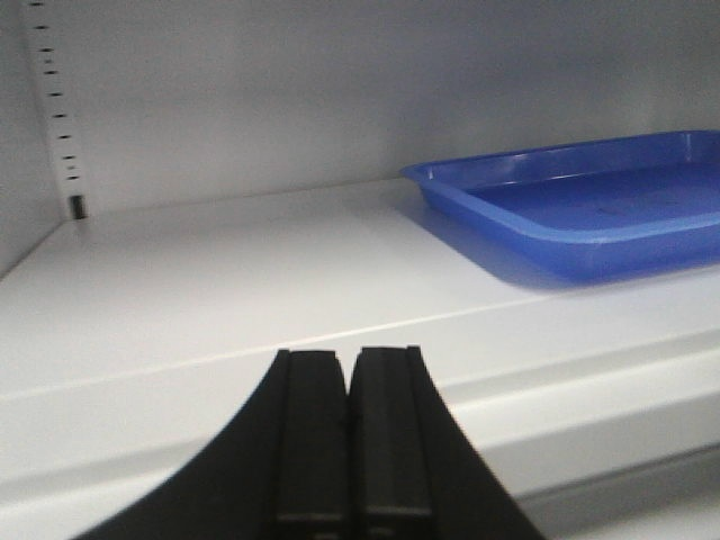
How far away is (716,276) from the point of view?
0.287 meters

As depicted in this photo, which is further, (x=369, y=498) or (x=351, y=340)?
(x=351, y=340)

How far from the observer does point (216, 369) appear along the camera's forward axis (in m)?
0.238

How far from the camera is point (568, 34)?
0.620m

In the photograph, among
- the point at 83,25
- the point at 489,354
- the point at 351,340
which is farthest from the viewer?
the point at 83,25

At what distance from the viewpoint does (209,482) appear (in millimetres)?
73

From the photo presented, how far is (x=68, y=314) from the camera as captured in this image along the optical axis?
0.309 metres

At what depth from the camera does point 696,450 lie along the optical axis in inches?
7.94

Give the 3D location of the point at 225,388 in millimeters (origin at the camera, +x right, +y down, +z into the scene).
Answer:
(-49, 57, 222)

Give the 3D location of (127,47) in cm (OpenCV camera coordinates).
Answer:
(-20.5, -18.5, 52.2)

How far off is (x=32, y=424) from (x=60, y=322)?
0.333ft

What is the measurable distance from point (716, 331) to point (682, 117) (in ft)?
1.812

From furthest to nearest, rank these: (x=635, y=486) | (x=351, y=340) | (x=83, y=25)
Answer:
(x=83, y=25), (x=351, y=340), (x=635, y=486)

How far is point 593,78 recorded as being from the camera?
2.110 ft

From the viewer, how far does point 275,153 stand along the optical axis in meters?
0.582

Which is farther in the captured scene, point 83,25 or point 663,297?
point 83,25

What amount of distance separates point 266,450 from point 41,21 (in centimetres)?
54.6

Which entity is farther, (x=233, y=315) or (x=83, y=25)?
(x=83, y=25)

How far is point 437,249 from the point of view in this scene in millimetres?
366

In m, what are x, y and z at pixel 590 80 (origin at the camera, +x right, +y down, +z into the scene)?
(0.279, -0.190, 0.643)

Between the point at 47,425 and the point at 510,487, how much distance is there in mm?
167

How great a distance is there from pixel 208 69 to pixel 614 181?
392 millimetres

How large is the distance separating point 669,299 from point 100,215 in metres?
0.488
